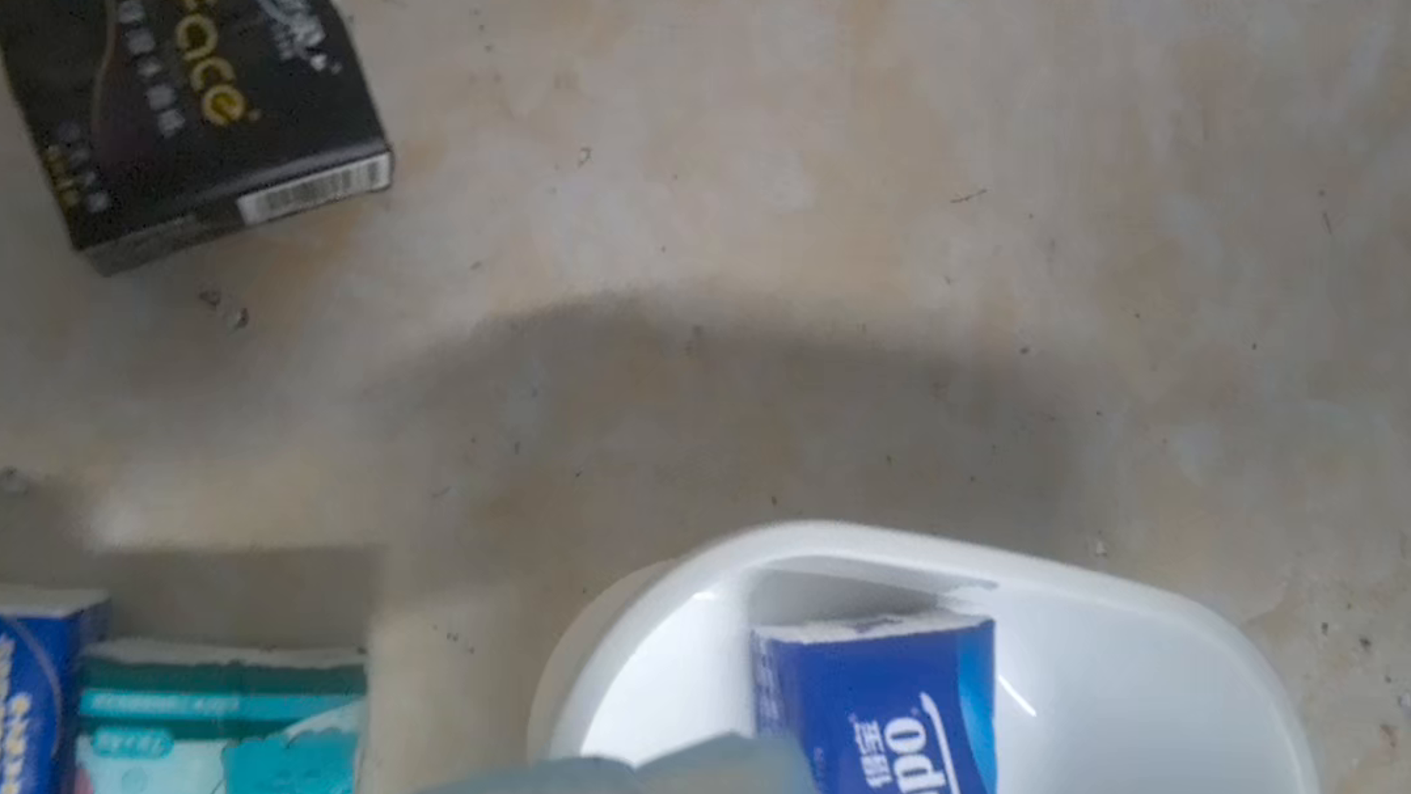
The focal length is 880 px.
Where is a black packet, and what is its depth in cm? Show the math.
Location: (185, 79)
Edge pixels: (31, 139), (350, 39)
Apparent size = √((350 - 31)² + (139 - 39)²) = 334 px
Physical size ≈ 6.1 cm
Depth = focal length × physical size / apparent size = 880 × 6.1 / 334 = 16.1 cm
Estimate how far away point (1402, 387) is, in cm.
27.0
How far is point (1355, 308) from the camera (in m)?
0.266
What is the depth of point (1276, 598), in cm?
25.8
